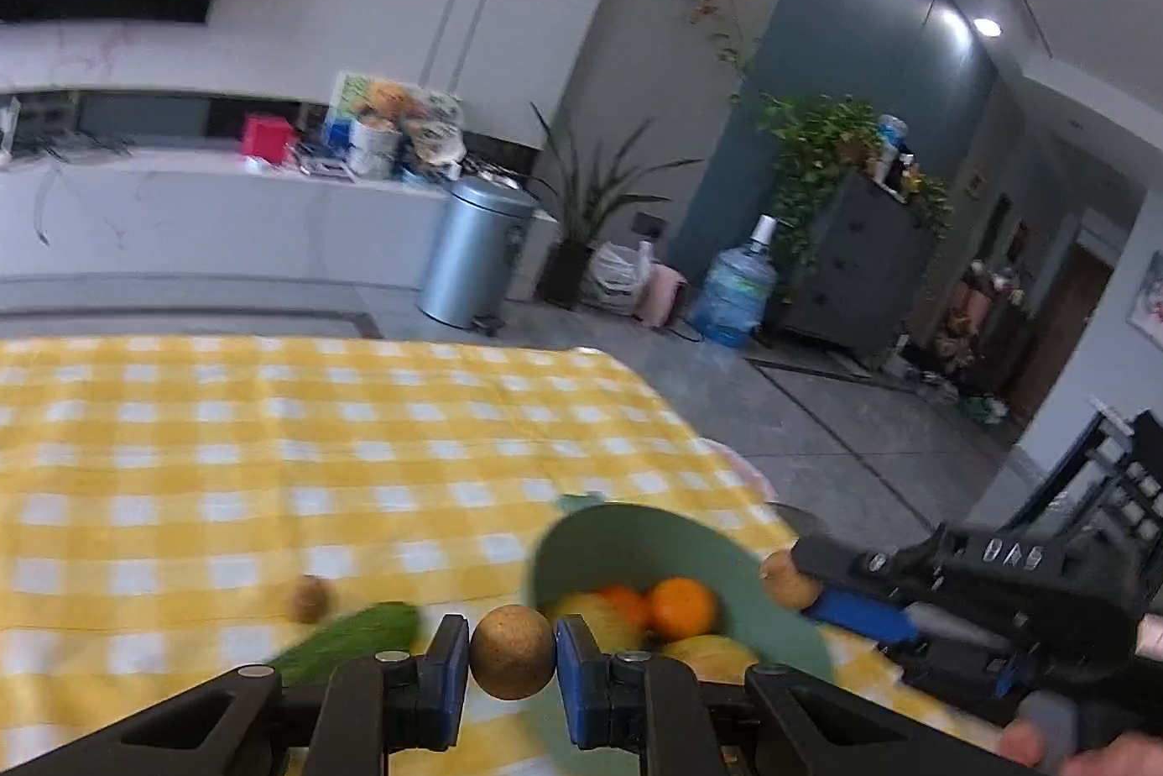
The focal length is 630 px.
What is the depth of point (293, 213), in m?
1.511
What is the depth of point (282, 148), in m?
1.485
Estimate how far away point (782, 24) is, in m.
1.893
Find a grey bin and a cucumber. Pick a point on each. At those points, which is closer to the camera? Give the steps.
Grey bin: pixel (486, 222), depth ≈ 155.3 cm
Cucumber: pixel (379, 627), depth ≈ 30.6 cm
Compare the depths: 30.6 < 155.3
Closer to the camera: cucumber
